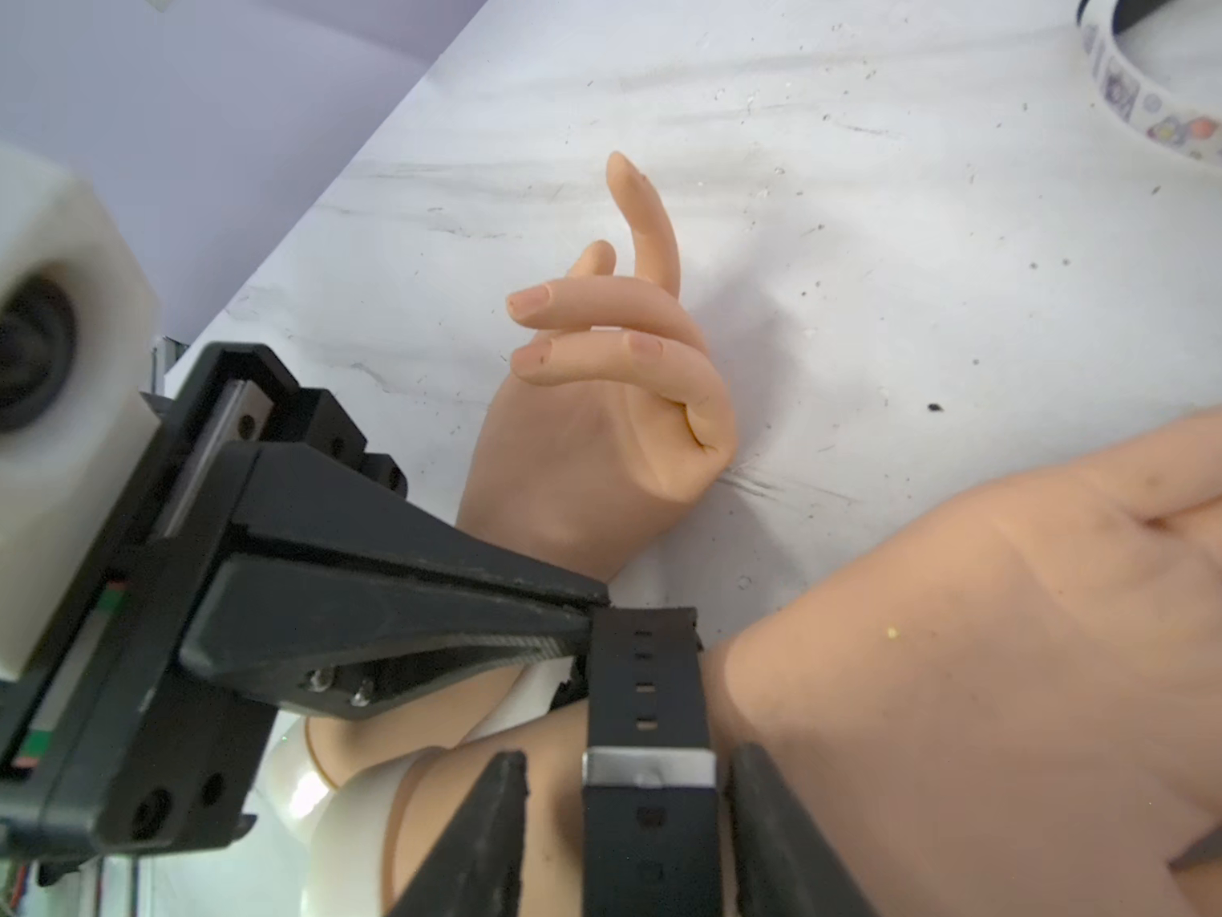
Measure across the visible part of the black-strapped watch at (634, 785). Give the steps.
True size ≈ 2.1 cm
Opposite edges: (583, 785), (716, 785)
Size in pixels = 716 - 583 = 133 px
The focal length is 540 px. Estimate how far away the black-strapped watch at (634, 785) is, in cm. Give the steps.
Depth = focal length * true size / size in pixels = 540 * 2.1 / 133 = 8.5 cm
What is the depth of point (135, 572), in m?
0.10
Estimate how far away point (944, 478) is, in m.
0.15
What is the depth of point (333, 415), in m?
0.15
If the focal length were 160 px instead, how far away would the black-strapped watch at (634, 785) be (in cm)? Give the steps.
Depth = focal length * true size / size in pixels = 160 * 2.1 / 133 = 2.5 cm
